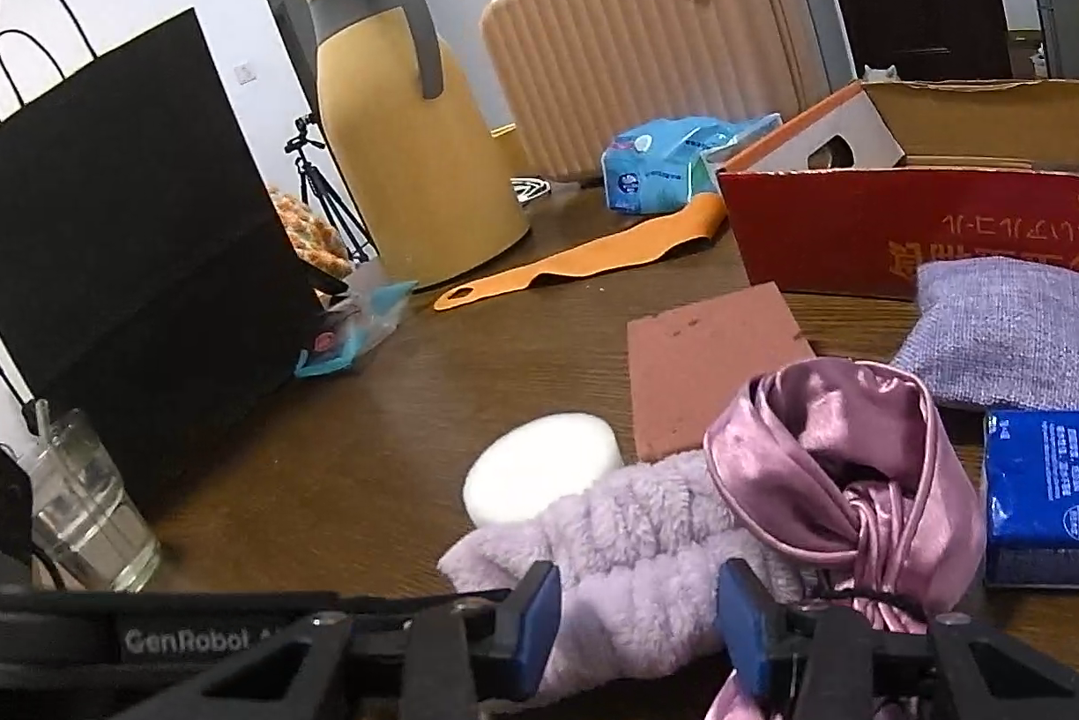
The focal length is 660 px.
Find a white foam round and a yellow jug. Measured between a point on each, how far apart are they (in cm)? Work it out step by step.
White foam round: pixel (540, 466), depth ~ 23.0 cm
Yellow jug: pixel (407, 138), depth ~ 48.4 cm
Difference across the image ~ 29.5 cm
Depth difference = 48.4 - 23.0 = 25.4 cm
Total distance = sqrt(difference across the image**2 + depth difference**2) = sqrt(29.5**2 + 25.4**2) = 38.9 cm
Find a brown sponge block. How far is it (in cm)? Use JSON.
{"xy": [716, 358], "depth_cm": 25.1}
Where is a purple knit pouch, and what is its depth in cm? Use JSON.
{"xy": [1040, 333], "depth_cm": 19.6}
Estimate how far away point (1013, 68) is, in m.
3.43
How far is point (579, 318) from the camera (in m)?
0.40
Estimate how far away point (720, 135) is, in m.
0.47
